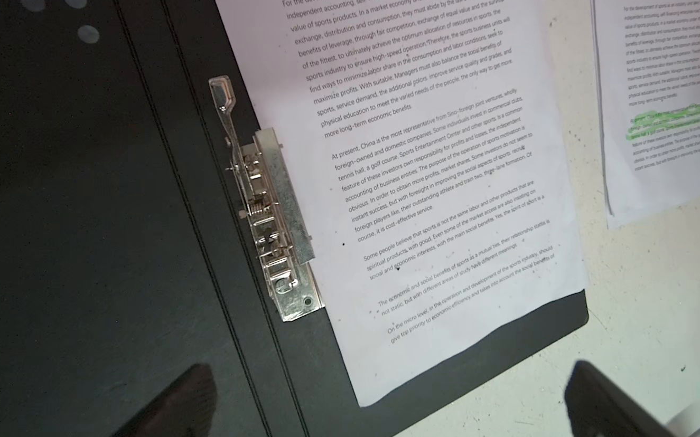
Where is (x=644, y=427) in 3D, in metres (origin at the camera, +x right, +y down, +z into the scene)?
(0.059, 0.039, 0.069)

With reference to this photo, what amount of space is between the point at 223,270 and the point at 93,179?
0.247ft

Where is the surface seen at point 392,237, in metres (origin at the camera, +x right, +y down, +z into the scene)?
(0.029, 0.011, 0.232)

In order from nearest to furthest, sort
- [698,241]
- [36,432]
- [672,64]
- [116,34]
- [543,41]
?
1. [116,34]
2. [36,432]
3. [543,41]
4. [672,64]
5. [698,241]

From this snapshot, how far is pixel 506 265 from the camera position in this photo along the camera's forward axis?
258mm

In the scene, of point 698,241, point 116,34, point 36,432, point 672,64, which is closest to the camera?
point 116,34

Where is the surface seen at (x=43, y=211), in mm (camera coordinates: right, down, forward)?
(-145, -4, 185)

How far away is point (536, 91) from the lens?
0.789 feet

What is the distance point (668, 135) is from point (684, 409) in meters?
0.26

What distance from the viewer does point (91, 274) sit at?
19.5cm

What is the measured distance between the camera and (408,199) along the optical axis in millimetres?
231

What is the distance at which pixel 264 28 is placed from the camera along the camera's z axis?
0.19 meters

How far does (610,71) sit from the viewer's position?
25.4cm

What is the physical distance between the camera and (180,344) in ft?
0.69

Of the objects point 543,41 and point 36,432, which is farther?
point 543,41

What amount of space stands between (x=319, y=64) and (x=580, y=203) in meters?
0.23

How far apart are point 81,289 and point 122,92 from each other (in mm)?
95

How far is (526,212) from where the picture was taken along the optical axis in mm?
254

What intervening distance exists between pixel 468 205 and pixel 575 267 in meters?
0.10

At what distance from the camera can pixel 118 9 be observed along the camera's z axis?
17.7cm

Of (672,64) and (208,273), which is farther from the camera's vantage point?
(672,64)

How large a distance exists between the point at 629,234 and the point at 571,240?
7.5 centimetres

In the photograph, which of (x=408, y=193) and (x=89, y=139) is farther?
(x=408, y=193)
